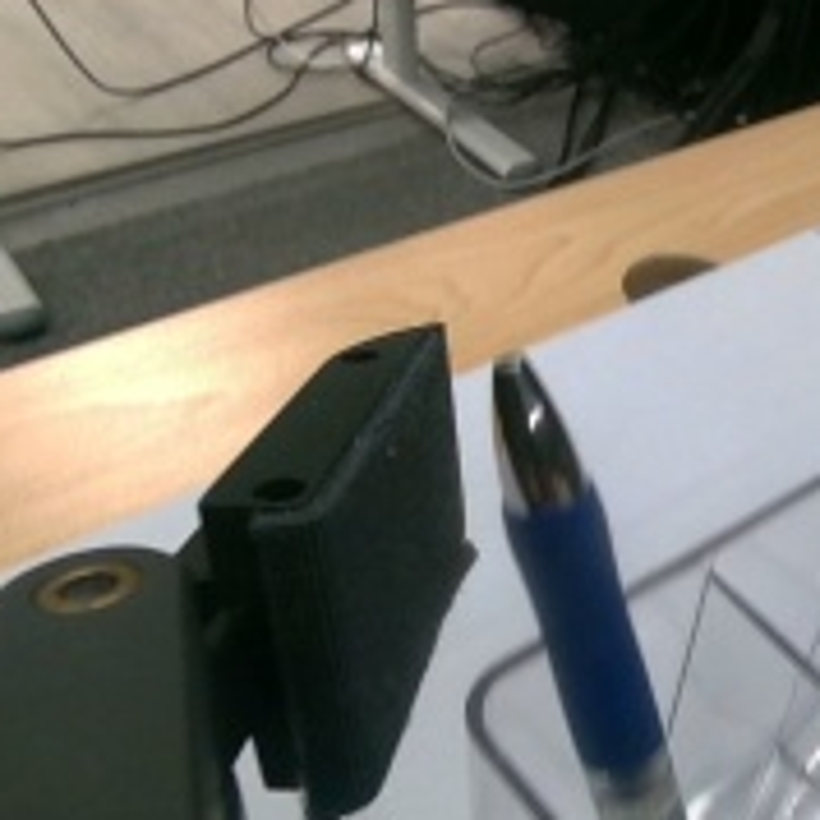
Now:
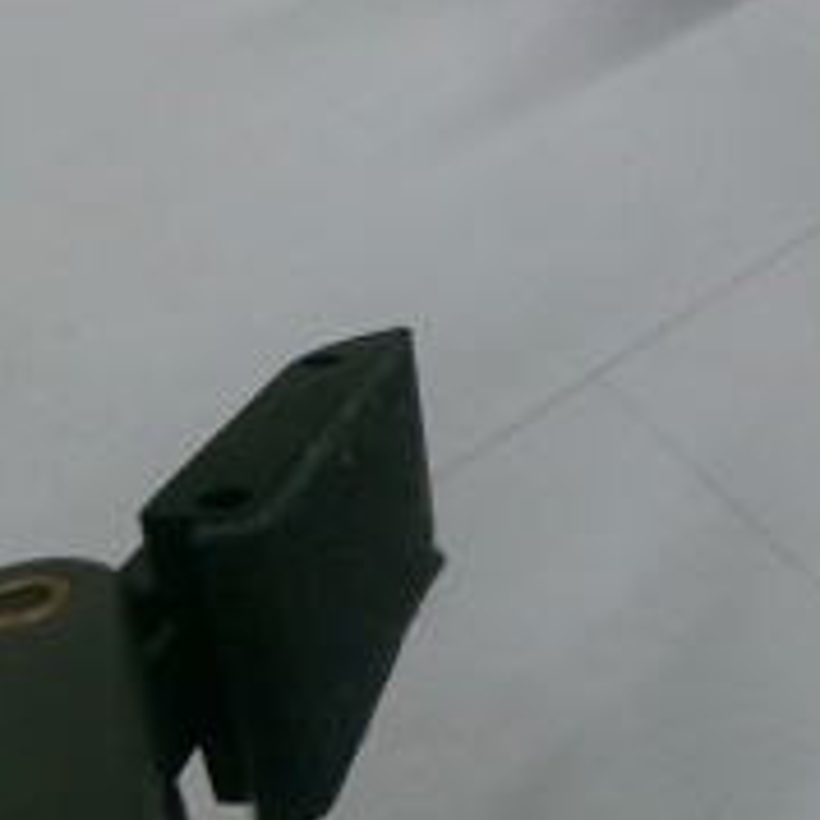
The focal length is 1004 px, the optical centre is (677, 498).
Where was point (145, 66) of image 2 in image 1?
out of view
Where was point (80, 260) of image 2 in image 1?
out of view
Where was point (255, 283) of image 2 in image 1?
out of view
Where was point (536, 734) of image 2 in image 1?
out of view
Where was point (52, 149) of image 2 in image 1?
out of view
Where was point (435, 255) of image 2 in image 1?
out of view
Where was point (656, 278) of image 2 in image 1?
out of view
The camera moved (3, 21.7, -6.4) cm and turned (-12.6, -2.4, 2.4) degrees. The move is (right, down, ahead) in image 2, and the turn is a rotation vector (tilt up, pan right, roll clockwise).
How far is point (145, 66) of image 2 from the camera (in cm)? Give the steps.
Same point in image 1: out of view, so can't triangulate
Estimated depth ≈ 22.4 cm
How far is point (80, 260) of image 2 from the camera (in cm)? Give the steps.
Same point in image 1: out of view, so can't triangulate
Estimated depth ≈ 19.3 cm
